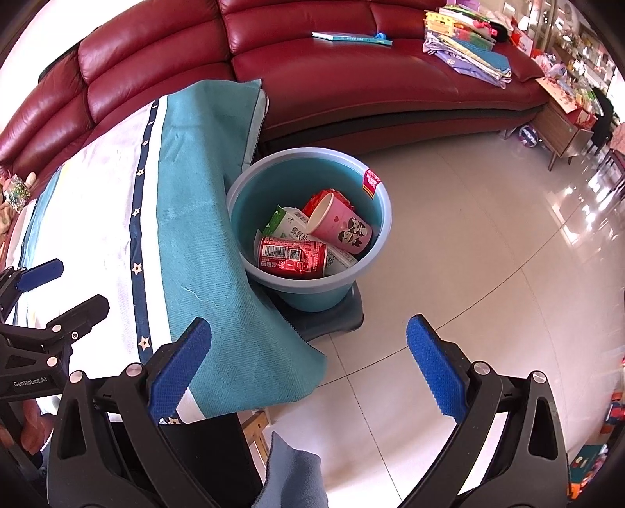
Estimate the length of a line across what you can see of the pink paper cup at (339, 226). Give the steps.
Real span ≈ 6.2 cm
Opposite edges: (330, 245), (349, 208)
Span in pixels = √((349 − 330)² + (245 − 208)²) = 42 px
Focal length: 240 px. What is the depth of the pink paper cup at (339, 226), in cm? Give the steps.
Distance from the camera = focal length × real span / span in pixels = 240 × 6.2 / 42 = 35.4 cm
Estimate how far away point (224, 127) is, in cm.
47.9
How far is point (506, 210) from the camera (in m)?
0.790
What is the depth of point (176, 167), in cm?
29.5
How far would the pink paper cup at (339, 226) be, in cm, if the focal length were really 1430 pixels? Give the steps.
Distance from the camera = focal length × real span / span in pixels = 1430 × 6.2 / 42 = 211.1 cm
